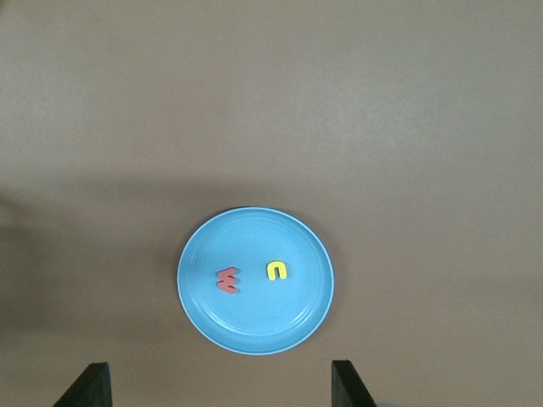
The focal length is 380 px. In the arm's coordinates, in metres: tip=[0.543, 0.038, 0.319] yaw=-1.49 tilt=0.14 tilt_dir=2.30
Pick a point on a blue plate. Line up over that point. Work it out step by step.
Blue plate: pixel (259, 326)
Spot straight below the gripper: (264, 226)
Gap right in the image ≈ -0.007 m
Gap up in the image ≈ -0.138 m
Image right, in the arm's axes = (cos(yaw), sin(yaw)) = (cos(-1.49), sin(-1.49)) = (0.081, -0.997)
Image up, in the arm's axes = (-sin(yaw), cos(yaw)) = (0.997, 0.081)
Move = gap right · image right + gap up · image up = -0.007 · (0.081, -0.997) + (-0.138) · (0.997, 0.081) = (-0.138, -0.004) m
Goal = tip + move = (0.543, 0.038) + (-0.138, -0.004) = (0.405, 0.034) m
Distance to move = √((-0.138)² + (-0.004)²) = 0.138 m
Already lined up (within 0.02 m)? 0.138 ≥ 0.02, so no
